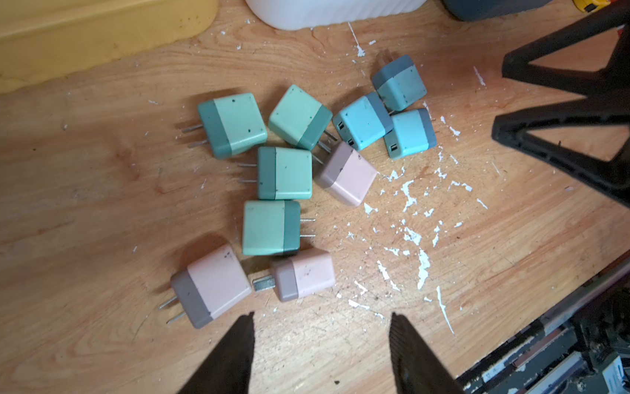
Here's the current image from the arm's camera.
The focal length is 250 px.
(1) How far would I have to move to get from the spot at [170, 202] to the spot at [387, 227] in a straight line in cm? Round it.
Solution: 20
(2) Which is at a greater distance from the camera, the spot at [573, 273] or the spot at [297, 21]?
Solution: spot at [573, 273]
(3) Find the distance between the spot at [360, 228] and the spot at [573, 273]. Answer in cm. Round it.
Solution: 33
(4) How far does the spot at [418, 168] sit from the spot at [297, 21] in cm? Round it.
Solution: 19
